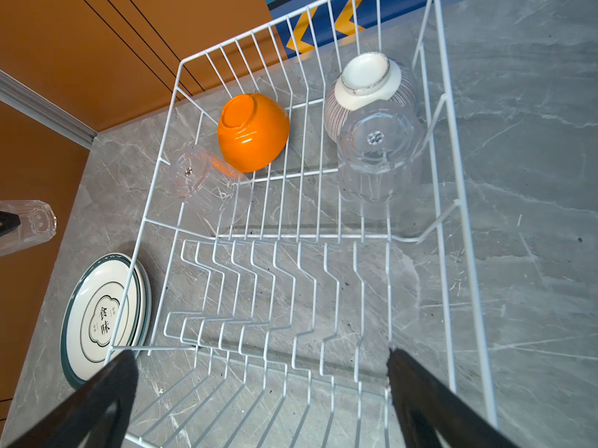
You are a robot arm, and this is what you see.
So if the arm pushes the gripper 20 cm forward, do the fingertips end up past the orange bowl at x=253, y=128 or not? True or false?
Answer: False
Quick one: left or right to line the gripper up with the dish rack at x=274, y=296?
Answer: Right
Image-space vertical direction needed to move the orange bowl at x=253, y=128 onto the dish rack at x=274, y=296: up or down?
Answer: Down
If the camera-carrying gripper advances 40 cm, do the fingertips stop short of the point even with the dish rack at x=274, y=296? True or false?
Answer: False
